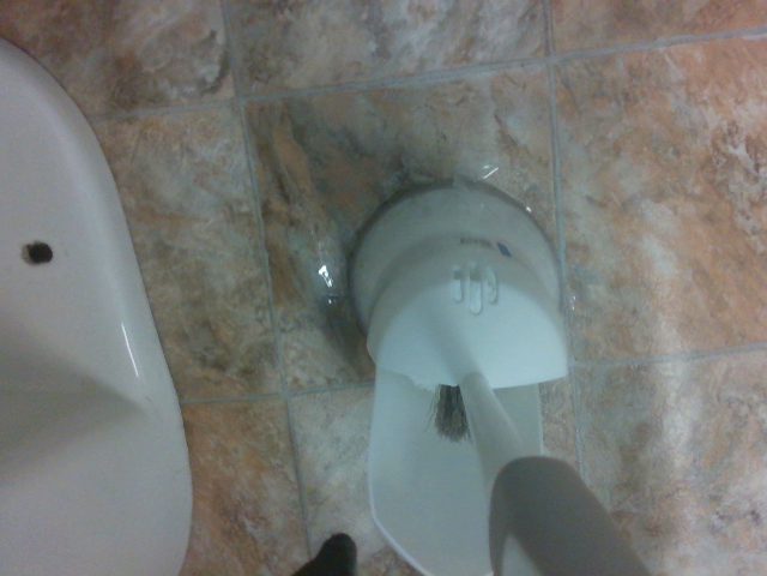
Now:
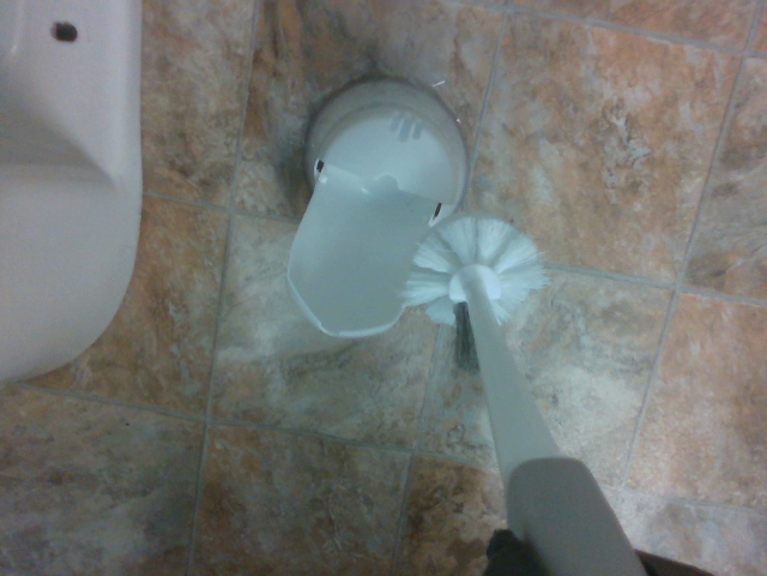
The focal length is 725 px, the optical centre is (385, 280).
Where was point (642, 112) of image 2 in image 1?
[764, 129]
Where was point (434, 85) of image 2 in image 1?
[486, 177]
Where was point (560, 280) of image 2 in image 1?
[720, 367]
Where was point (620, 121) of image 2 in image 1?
[739, 150]
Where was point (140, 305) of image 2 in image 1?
[213, 530]
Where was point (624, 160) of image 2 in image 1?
[760, 194]
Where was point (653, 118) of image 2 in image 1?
out of view
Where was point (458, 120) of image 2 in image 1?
[528, 209]
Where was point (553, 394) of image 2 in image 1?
[751, 510]
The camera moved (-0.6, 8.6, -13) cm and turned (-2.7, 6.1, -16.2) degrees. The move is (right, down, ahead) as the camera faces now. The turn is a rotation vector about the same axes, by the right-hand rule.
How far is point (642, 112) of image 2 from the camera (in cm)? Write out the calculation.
Same point in image 1: (764, 129)
Lens distortion: small
With the camera's turn undone = (764, 129) rotated by (2.7, -6.1, 16.2) degrees = (704, 199)
Shift in y = 199 - 112 = 87 px
Pixels from centre = 199 - 280 = -81 px
Depth = (focal length × move down - pixels from centre × move ahead) / shift = (725 × 8.6 - (-81) × (-13)) / 87 = (6235 - 1053) / 87 = 5182 / 87 = 59.6 cm
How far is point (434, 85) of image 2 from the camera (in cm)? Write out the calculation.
Same point in image 1: (486, 177)
Lens distortion: small
With the camera's turn undone = (486, 177) rotated by (2.7, -6.1, 16.2) degrees = (439, 165)
Shift in y = 165 - 85 = 80 px
Pixels from centre = 165 - 280 = -115 px
Depth = (focal length × move down - pixels from centre × move ahead) / shift = (725 × 8.6 - (-115) × (-13)) / 80 = (6235 - 1495) / 80 = 4740 / 80 = 59.2 cm
